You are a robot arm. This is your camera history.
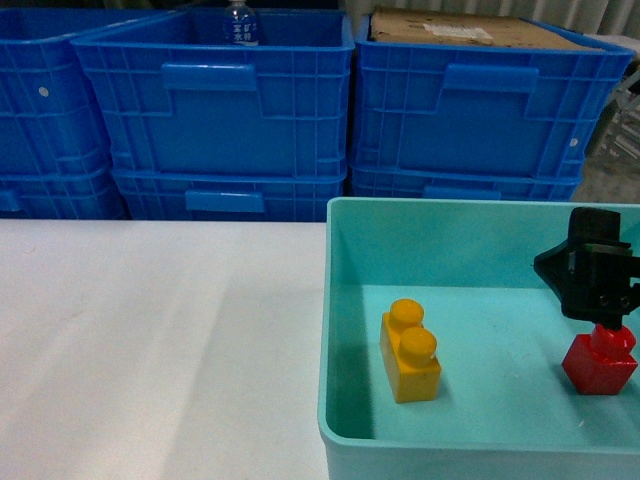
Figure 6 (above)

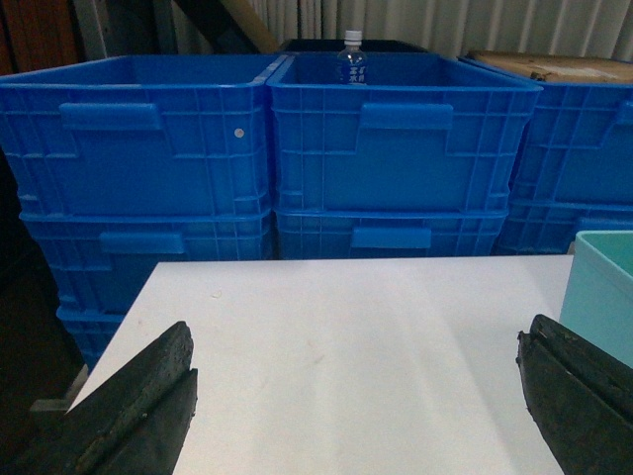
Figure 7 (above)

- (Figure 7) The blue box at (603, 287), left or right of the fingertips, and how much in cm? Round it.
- right 22 cm
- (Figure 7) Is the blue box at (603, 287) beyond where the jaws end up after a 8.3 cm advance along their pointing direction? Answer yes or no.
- yes
